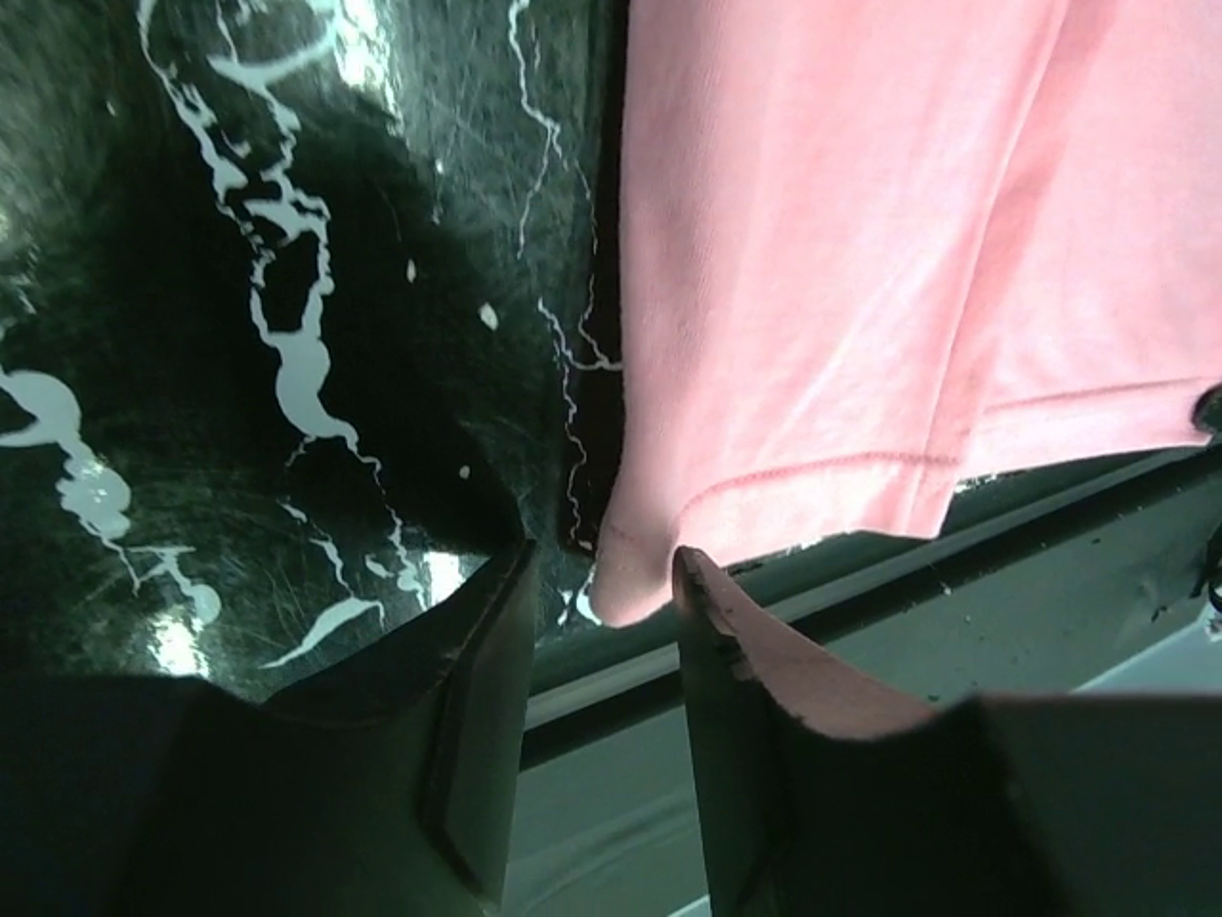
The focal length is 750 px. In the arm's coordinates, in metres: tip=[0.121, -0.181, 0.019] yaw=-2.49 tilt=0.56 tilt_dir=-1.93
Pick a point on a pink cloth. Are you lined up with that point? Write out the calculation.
Pink cloth: pixel (923, 224)
Where the gripper would land: (604, 562)
Error right in the picture ≈ 0.076 m
Error up in the picture ≈ 0.057 m
Picture right, in the arm's axes = (cos(yaw), sin(yaw)) = (cos(-2.49), sin(-2.49)) = (-0.795, -0.606)
Picture up, in the arm's axes = (-sin(yaw), cos(yaw)) = (0.606, -0.795)
Move = error right × picture right + error up × picture up = 0.076 × (-0.795, -0.606) + 0.057 × (0.606, -0.795) = (-0.026, -0.091) m
Goal = tip + move = (0.121, -0.181) + (-0.026, -0.091) = (0.095, -0.272) m
Length of the move = √((-0.026)² + (-0.091)²) = 0.095 m
Lined up (within 0.02 m)? 0.095 ≥ 0.02, so no
